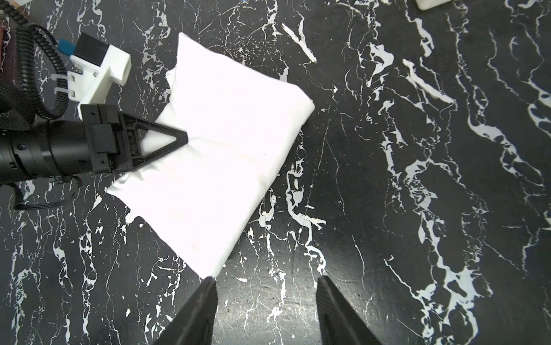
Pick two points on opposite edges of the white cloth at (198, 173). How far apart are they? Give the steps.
Real size ≈ 24.4 cm
Edge pixels: (167, 243), (248, 67)
Size in the image = √((248 − 167)² + (243 − 67)²) = 194 px
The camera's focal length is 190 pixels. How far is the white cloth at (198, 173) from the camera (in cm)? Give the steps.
Depth = focal length × real size / size in the image = 190 × 24.4 / 194 = 23.9 cm
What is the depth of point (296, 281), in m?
0.229
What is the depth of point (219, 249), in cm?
24.1
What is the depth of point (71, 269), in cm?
30.2
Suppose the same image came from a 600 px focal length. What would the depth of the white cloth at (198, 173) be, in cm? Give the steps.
Depth = focal length × real size / size in the image = 600 × 24.4 / 194 = 75.5 cm
